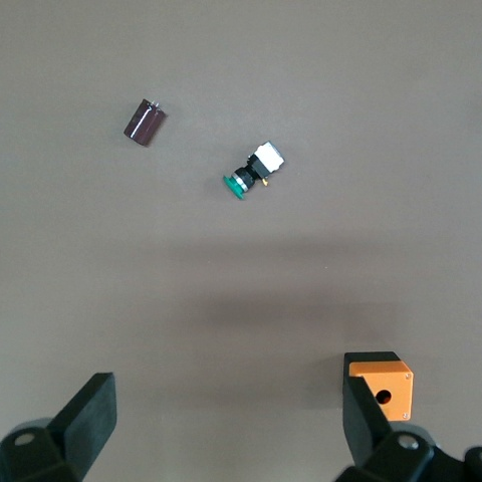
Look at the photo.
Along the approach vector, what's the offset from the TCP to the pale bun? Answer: I can't answer that: there isn't a pale bun in the photo.
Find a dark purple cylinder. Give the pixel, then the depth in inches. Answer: (145, 123), 19.2 inches
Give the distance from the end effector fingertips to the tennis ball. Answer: I don't see the tennis ball anywhere in the frame.
